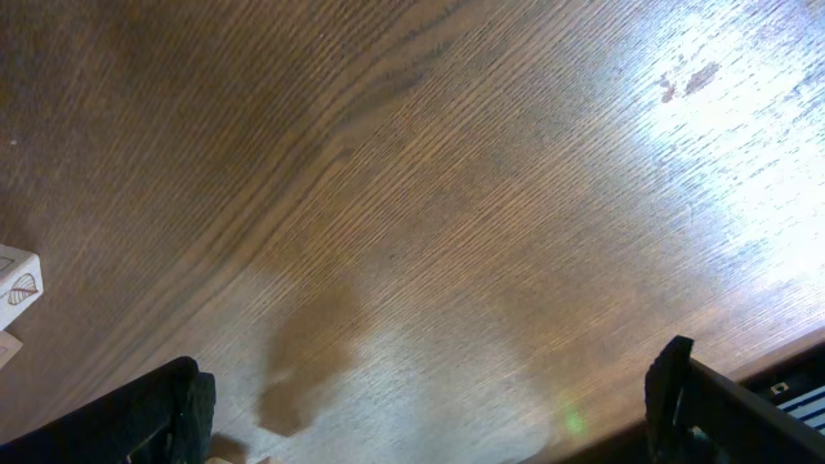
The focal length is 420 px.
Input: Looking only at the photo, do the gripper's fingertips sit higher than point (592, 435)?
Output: Yes
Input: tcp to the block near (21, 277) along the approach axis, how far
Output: 11.1 centimetres
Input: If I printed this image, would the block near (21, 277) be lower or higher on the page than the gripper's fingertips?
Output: Higher
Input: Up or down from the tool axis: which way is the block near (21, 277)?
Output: Down
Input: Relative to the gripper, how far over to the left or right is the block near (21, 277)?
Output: Left: 20.0 centimetres
